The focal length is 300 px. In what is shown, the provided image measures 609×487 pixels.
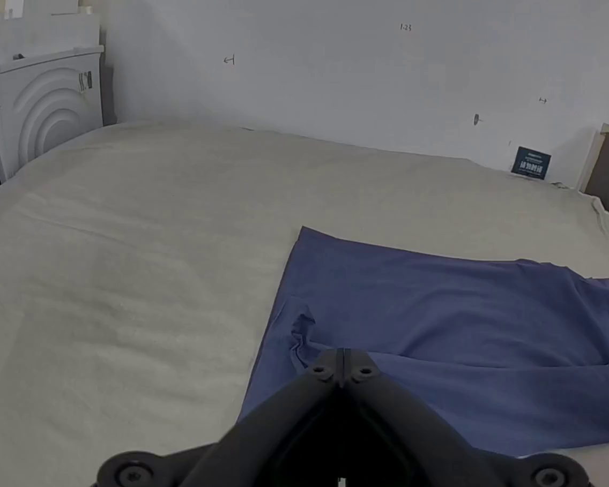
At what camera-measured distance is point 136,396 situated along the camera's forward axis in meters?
0.26

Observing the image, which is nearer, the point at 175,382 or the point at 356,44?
the point at 175,382

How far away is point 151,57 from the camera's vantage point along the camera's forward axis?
1.05m

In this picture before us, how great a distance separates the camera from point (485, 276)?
0.44 meters

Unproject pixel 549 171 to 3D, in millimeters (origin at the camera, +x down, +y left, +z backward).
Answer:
(-297, -1053, -995)

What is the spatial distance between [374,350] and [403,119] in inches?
37.62

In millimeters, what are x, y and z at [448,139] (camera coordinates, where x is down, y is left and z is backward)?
(-401, -550, -1032)

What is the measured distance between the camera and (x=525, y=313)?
381mm

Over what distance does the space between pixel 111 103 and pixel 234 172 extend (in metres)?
1.04

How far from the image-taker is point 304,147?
935 mm

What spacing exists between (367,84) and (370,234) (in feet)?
2.39

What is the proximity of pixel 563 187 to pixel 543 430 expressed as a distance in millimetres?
1165

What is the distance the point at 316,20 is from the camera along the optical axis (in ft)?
2.92

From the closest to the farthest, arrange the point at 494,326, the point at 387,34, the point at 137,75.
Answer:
1. the point at 494,326
2. the point at 387,34
3. the point at 137,75

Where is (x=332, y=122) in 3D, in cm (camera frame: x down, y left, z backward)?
(-45.9, -10.0, -108.8)

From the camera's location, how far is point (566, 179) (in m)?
0.99

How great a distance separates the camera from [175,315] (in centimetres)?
35.5

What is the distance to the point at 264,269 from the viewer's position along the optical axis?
0.44m

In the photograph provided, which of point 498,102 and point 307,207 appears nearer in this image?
point 307,207

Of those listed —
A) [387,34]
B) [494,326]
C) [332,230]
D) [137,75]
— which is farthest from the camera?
[137,75]

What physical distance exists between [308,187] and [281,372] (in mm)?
455

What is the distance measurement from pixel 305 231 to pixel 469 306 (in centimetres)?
29.0

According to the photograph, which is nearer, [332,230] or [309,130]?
[332,230]
